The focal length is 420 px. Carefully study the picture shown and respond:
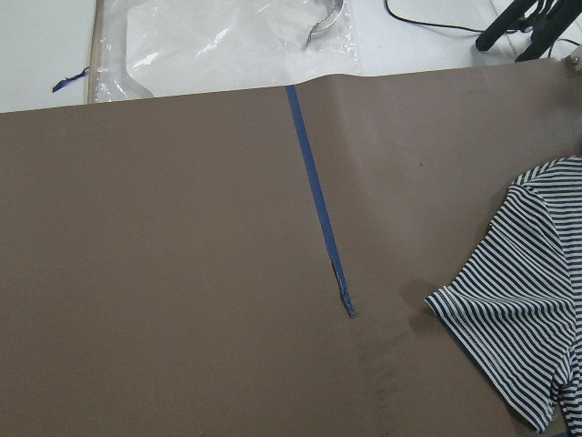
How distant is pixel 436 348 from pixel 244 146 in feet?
0.88

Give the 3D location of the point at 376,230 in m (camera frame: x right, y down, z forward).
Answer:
(0.085, 0.010, 0.419)

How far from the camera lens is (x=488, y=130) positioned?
481 millimetres

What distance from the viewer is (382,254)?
0.41 m

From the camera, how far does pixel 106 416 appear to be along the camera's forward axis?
0.33 meters

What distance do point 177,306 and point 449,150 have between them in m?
0.33

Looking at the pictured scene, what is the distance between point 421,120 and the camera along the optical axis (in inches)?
18.57

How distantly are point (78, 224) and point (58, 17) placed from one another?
0.35 metres

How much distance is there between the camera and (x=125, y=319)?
14.13 inches

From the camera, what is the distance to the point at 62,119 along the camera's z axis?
16.20 inches

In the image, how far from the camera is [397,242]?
418mm

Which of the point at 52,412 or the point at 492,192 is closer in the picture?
the point at 52,412

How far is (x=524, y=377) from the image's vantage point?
38.8cm

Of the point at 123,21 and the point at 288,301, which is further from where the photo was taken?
the point at 123,21

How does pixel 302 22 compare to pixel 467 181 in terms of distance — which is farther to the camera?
pixel 302 22

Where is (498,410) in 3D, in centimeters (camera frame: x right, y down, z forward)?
(18.6, 17.0, 37.8)

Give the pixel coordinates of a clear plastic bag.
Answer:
(226,45)

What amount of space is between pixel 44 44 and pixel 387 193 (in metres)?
0.48
